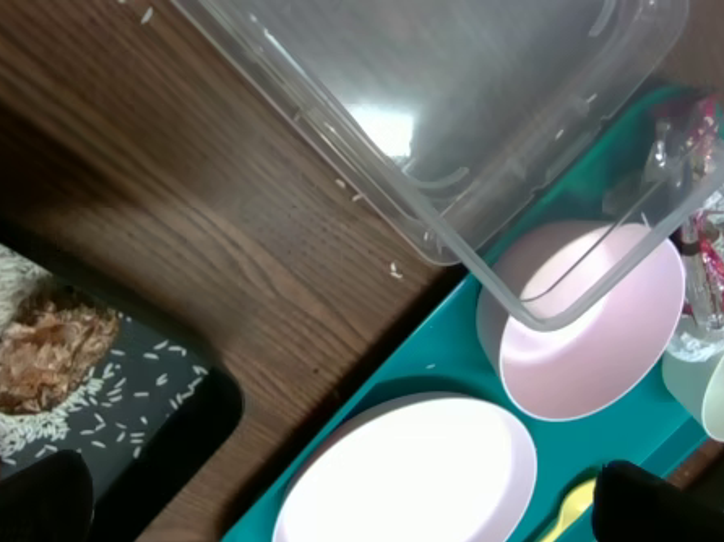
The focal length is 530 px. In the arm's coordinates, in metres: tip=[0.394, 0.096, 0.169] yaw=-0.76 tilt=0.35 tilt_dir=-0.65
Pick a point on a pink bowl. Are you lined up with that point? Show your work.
Pink bowl: at (572, 367)
Going straight down, the gripper lands at: (215, 221)
Gap right in the image ≈ 0.209 m
Gap up in the image ≈ -0.106 m
Image right, in the arm's axes = (cos(yaw), sin(yaw)) = (cos(-0.76), sin(-0.76)) = (0.725, -0.689)
Image up, in the arm's axes = (-sin(yaw), cos(yaw)) = (0.689, 0.725)
Move = gap right * image right + gap up * image up = 0.209 * (0.725, -0.689) + (-0.106) * (0.689, 0.725) = (0.078, -0.221) m
Target = tip + move = (0.394, 0.096) + (0.078, -0.221) = (0.472, -0.125) m
Length of the move = sqrt(0.078^2 + (-0.221)^2) = 0.234 m
Lined up (within 0.02 m)? 0.234 >= 0.02, so no
